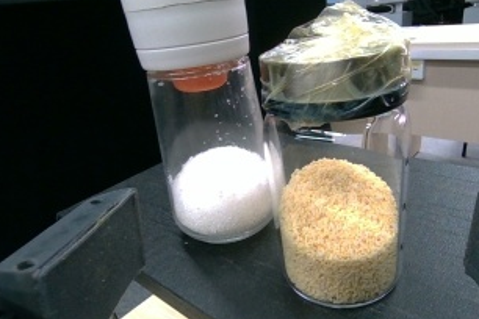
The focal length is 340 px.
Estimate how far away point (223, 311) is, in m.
0.157
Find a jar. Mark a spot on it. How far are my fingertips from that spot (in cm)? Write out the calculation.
Where the fingertips would meet: pixel (297, 196), depth ≈ 11.2 cm
Jar: pixel (207, 111), depth ≈ 16.6 cm
Ahead = object depth - fingertip depth = 16.6 - 11.2 = 5.4 cm
Right of the fingertips ≈ -3.9 cm
Down from the fingertips ≈ -3.8 cm
Total distance = √(ahead² + right² + down²) = √(5.4² + (-3.9)² + (-3.8)²) = 7.7 cm
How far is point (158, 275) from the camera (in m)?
0.184
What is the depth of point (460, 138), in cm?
149.1
